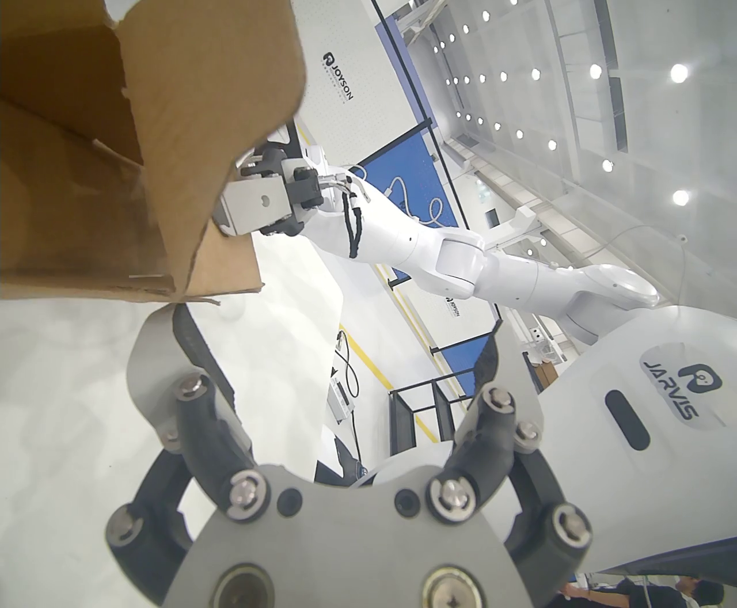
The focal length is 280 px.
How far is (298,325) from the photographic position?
519 millimetres

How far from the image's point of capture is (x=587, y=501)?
281 millimetres

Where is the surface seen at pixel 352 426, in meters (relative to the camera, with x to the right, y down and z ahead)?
(-0.001, 0.712, 1.662)

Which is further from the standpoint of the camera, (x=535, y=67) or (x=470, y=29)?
(x=470, y=29)

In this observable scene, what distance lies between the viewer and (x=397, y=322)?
3.33m

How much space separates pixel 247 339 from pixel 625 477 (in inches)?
18.39

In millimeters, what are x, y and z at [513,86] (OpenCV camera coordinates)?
(2903, -3995, 4658)

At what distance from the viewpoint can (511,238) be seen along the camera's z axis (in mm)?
5344

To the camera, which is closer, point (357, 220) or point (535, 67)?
point (357, 220)

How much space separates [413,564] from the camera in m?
0.05

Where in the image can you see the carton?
[103,160]

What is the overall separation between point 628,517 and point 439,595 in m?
0.37

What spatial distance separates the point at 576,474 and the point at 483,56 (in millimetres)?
7076

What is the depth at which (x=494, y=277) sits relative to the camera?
1.503 ft

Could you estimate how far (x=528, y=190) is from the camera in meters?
5.51

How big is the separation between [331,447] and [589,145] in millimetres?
5605

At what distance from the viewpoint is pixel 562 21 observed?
10.547 feet

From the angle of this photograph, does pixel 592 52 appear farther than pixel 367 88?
Yes
